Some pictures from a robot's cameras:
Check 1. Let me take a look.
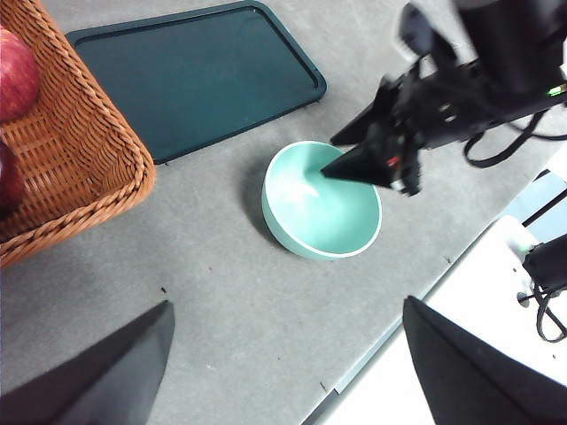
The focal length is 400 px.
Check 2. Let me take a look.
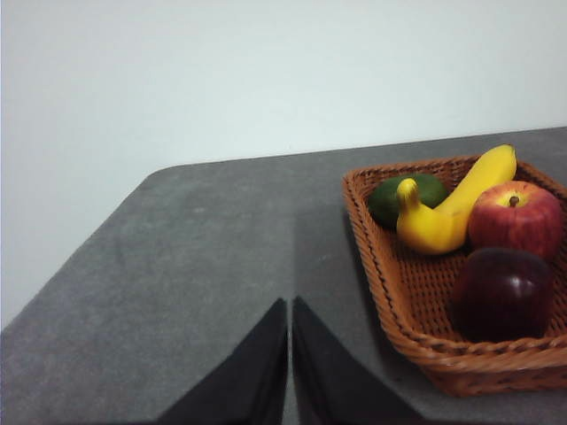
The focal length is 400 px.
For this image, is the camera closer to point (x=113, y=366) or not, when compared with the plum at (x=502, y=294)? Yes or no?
No.
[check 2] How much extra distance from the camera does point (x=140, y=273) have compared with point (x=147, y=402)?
~14.8 centimetres.
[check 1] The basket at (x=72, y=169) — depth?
~33.8 centimetres.
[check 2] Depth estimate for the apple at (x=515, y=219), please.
~31.1 centimetres.
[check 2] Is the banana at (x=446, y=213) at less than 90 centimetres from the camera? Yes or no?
Yes.
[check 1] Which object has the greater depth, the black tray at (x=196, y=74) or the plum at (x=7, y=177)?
The black tray.
